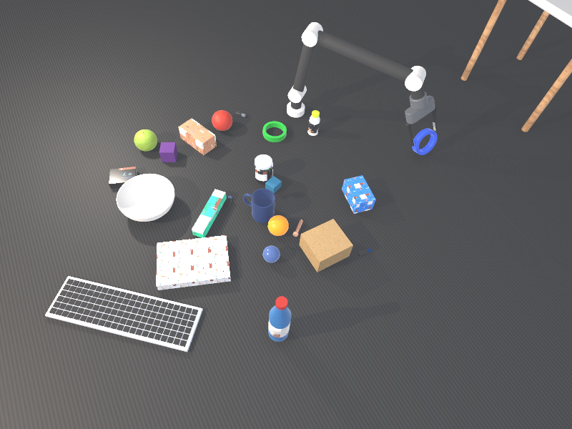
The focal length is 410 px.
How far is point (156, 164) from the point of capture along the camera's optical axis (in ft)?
5.043

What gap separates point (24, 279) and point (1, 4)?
1656 mm

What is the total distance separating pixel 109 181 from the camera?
56.89 inches

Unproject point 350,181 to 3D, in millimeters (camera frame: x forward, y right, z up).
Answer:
(1459, 233, 117)

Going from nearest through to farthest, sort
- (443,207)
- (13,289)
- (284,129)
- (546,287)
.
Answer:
(13,289) < (546,287) < (443,207) < (284,129)

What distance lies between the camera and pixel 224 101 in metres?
1.755

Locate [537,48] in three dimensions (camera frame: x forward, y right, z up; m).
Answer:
(2.107, 1.306, 0.864)

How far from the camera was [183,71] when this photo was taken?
1854 millimetres

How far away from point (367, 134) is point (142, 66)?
1070mm

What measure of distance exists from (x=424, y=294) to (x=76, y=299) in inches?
42.03

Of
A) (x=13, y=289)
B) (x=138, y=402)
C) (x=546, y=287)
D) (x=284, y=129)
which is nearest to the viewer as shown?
(x=138, y=402)

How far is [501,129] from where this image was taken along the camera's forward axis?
174.6 centimetres

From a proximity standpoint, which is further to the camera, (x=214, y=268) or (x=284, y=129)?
(x=284, y=129)

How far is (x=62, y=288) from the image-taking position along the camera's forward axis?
1.226 metres

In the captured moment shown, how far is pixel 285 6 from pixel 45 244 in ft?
5.612

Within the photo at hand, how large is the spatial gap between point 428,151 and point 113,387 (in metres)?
1.358

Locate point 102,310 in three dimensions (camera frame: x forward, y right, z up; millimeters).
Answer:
(1191, -539, -283)

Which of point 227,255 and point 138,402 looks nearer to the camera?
point 138,402

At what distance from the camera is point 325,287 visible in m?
1.289

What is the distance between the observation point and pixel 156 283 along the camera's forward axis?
123.4cm

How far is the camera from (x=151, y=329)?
3.829ft

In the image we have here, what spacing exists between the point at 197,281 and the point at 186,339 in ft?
0.575

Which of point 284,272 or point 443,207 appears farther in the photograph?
point 443,207
